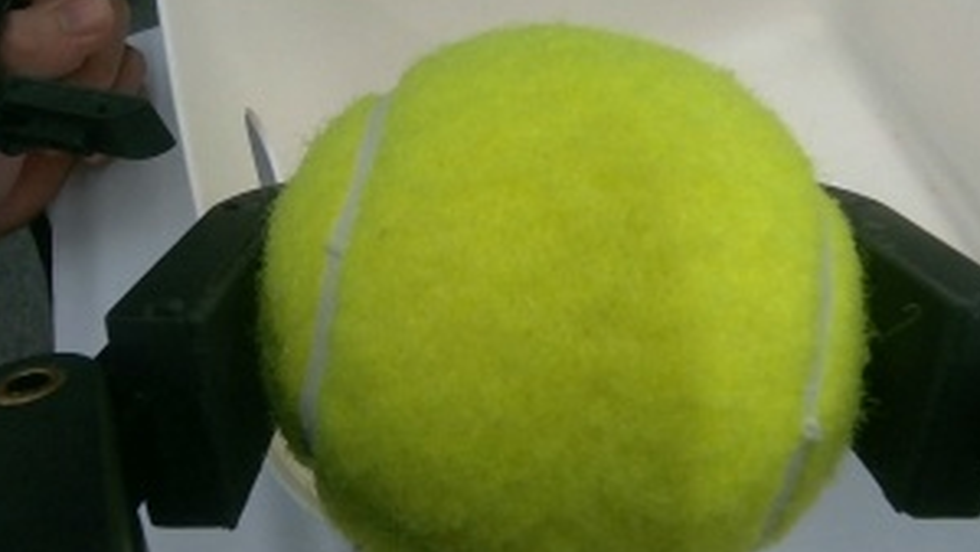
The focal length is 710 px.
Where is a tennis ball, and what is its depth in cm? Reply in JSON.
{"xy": [563, 341], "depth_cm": 6.3}
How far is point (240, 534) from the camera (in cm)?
25.3
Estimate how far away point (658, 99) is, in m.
0.072
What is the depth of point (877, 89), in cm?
29.4
